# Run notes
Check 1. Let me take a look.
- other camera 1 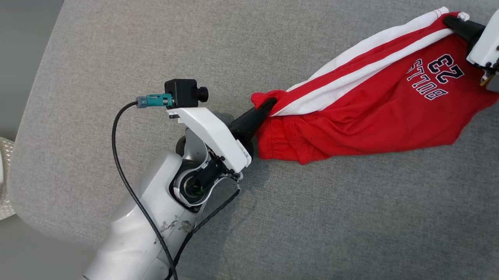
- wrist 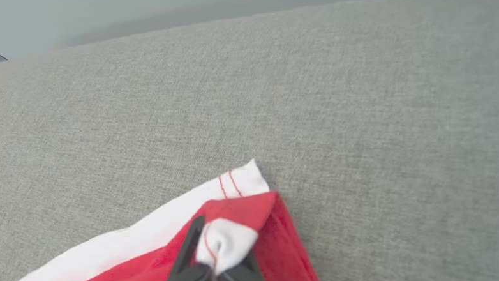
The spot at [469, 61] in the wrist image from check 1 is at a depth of 12.9 cm.
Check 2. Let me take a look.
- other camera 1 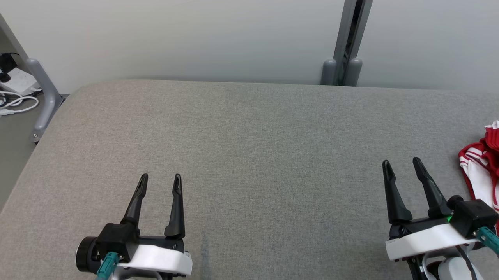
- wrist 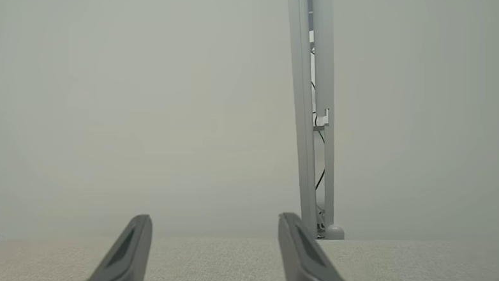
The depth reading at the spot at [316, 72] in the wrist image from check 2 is 68.7 cm.
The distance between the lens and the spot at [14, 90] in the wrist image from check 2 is 75.1 cm.
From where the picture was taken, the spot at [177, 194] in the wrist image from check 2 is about 75.6 cm away.
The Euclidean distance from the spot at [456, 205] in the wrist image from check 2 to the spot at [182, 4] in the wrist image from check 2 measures 69.0 cm.
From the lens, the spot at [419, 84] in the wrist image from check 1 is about 13.2 cm away.
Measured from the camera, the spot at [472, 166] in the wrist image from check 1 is 10.9 cm away.
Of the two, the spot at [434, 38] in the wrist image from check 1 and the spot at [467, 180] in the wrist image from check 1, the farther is the spot at [434, 38] in the wrist image from check 1.
